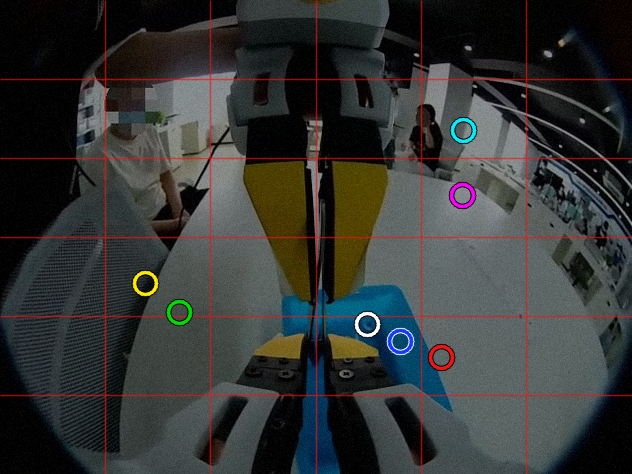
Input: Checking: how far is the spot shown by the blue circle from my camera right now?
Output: Approximately 18.2 centimetres.
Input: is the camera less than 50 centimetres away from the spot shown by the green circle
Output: Yes.
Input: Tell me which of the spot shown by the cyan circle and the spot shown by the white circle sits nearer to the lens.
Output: The spot shown by the white circle sits closer.
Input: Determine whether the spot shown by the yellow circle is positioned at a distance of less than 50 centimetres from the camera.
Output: Yes.
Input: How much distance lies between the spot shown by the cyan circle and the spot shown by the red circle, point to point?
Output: That's roughly 444.1 centimetres.
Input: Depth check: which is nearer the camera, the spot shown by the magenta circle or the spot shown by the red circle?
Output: The spot shown by the red circle.
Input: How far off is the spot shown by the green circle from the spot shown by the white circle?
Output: Estimated: 22.3 centimetres.
